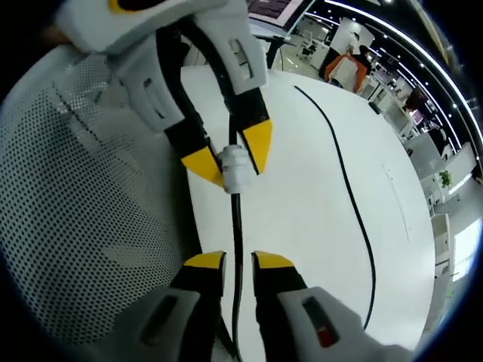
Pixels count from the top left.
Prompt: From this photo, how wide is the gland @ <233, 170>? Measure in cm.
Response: 2.1 centimeters

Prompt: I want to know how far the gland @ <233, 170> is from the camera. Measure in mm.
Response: 106 millimeters

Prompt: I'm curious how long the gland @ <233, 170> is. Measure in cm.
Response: 3.3 centimeters

